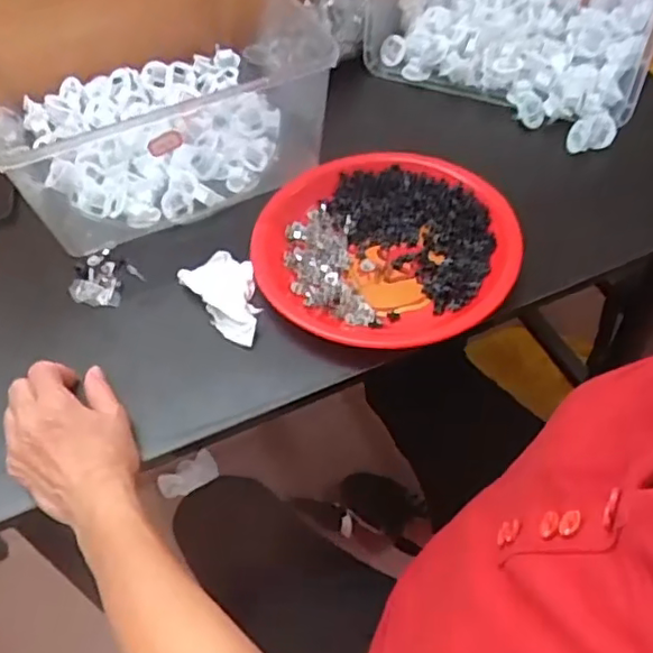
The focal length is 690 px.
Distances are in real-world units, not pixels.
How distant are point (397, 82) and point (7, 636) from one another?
1073 mm

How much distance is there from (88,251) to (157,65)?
25.3 centimetres

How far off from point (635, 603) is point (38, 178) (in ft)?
2.18

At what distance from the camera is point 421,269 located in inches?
24.04

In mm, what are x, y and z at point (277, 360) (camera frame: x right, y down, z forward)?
(-40, 28, 570)

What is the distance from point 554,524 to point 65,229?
0.51 metres

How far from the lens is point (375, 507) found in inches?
50.20

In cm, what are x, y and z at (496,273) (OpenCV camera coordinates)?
(14.2, -4.4, 57.8)

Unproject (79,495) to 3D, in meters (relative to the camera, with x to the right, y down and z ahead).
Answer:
(-0.171, 0.116, 0.478)

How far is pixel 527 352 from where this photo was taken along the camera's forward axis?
1414 millimetres

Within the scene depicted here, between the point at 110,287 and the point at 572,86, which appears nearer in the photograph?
the point at 110,287

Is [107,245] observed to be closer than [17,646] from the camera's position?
Yes

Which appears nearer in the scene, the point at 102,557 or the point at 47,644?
the point at 102,557

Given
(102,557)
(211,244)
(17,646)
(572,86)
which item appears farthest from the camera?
(17,646)

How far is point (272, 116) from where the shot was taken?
0.73 m

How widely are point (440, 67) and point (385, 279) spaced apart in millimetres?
304

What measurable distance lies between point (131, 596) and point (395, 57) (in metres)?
0.65

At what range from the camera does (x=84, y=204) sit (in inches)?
26.99

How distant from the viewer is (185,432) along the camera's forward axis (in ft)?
1.75

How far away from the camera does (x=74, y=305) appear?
2.029ft

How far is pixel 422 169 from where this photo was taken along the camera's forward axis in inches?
26.35

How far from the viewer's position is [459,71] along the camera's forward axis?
76.6cm

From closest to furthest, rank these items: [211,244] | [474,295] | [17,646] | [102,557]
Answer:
[102,557], [474,295], [211,244], [17,646]
